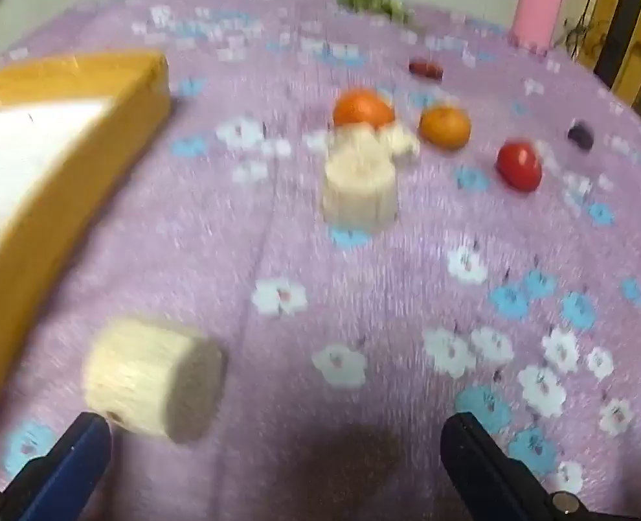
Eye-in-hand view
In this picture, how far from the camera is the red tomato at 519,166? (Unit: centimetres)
approx. 20.8 cm
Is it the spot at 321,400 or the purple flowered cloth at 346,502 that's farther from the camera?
the spot at 321,400
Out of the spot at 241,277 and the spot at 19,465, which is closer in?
the spot at 19,465
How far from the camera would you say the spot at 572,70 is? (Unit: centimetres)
approx. 49.6 cm
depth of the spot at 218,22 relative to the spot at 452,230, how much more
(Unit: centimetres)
approx. 19.4 cm
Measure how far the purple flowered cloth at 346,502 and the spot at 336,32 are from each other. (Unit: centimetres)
approx. 42.1 cm
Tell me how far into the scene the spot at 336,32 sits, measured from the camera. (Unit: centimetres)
approx. 37.9 cm
